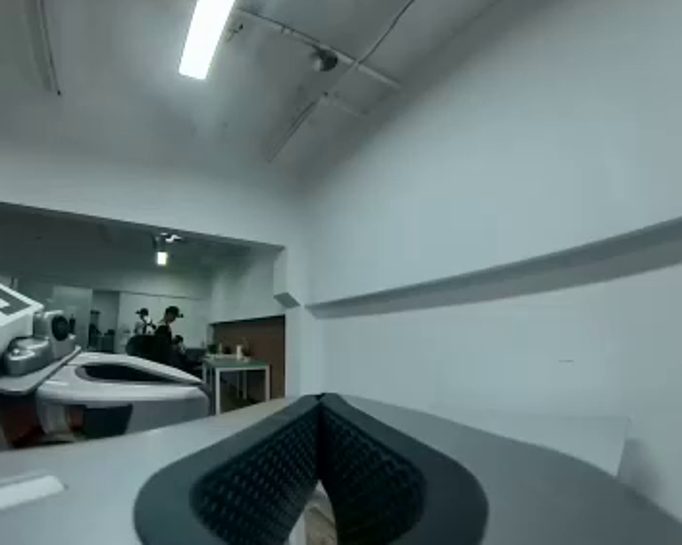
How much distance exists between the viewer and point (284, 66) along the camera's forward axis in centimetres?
206.4

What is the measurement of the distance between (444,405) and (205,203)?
279.5 cm

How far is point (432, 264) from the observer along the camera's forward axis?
1.754 m

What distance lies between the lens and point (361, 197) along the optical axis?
2435 mm

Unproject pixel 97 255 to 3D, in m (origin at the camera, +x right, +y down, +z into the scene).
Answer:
(-4.372, -0.259, 4.239)

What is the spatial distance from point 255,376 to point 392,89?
4399 millimetres

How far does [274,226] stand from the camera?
3.192 m

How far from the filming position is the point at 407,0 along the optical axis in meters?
1.413

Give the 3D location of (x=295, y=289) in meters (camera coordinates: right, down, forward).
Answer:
(-0.499, 0.194, 3.166)

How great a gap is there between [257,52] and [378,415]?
2.618m

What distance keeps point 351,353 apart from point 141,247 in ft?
14.813

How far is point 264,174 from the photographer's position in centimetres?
322.9

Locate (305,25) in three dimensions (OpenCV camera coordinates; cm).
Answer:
(-23.1, -170.1, 160.1)

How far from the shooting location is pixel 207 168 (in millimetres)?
2832

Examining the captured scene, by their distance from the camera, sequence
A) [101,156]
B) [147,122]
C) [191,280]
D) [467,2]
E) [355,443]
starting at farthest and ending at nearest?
[191,280] > [147,122] > [101,156] > [467,2] > [355,443]

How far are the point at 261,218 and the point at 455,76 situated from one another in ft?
7.686

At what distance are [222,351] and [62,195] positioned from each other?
402.4cm

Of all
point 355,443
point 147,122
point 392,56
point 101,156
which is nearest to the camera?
point 355,443

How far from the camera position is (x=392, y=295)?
2.264 metres

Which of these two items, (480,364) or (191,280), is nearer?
(480,364)

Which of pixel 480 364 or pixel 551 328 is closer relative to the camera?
pixel 551 328

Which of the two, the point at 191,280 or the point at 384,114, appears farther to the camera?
the point at 191,280

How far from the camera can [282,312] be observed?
12.286 feet
